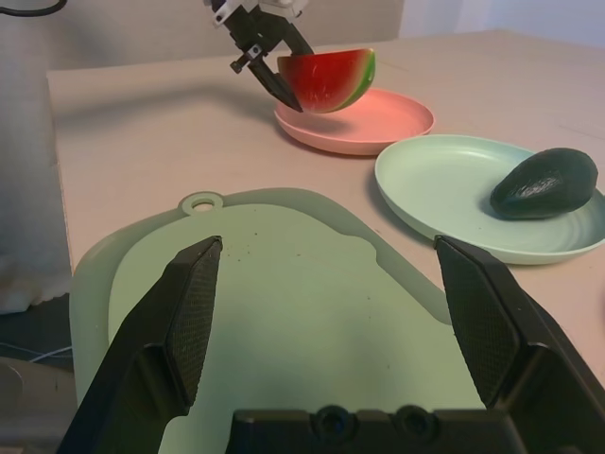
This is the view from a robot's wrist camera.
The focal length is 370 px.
The spot at pixel (366, 253) is how far from the spot at pixel (488, 231)?
[A] 2.1 inches
[B] 4.5 inches
[C] 9.7 inches
Answer:
[B] 4.5 inches
which one is more distant the spot at pixel (505, 151) or the spot at pixel (252, 248)
[A] the spot at pixel (505, 151)
[B] the spot at pixel (252, 248)
Answer:
[A] the spot at pixel (505, 151)
From the camera, how far is the spot at pixel (366, 253)?
[A] 5.6 inches
[B] 10.4 inches
Answer:
[B] 10.4 inches
Which object lies further away from the lens, the spot at pixel (35, 113) or the spot at pixel (577, 153)?
[A] the spot at pixel (577, 153)
[B] the spot at pixel (35, 113)
Answer:
[B] the spot at pixel (35, 113)
The spot at pixel (488, 231) closer than 20 inches to the lens?
[A] Yes
[B] No
Answer:
[A] Yes
Any idea how far the spot at pixel (505, 151) is from the spot at pixel (35, 113)?
[A] 17.4 inches
[B] 78.0 inches
[C] 36.8 inches
Answer:
[C] 36.8 inches
Need depth of the spot at pixel (169, 306) from the camera.
[A] 3.4 inches
[B] 5.6 inches
Answer:
[A] 3.4 inches
Using depth, how far is the spot at pixel (252, 248) from the spot at pixel (577, 153)?
[A] 7.0 inches
[B] 10.5 inches
Answer:
[B] 10.5 inches
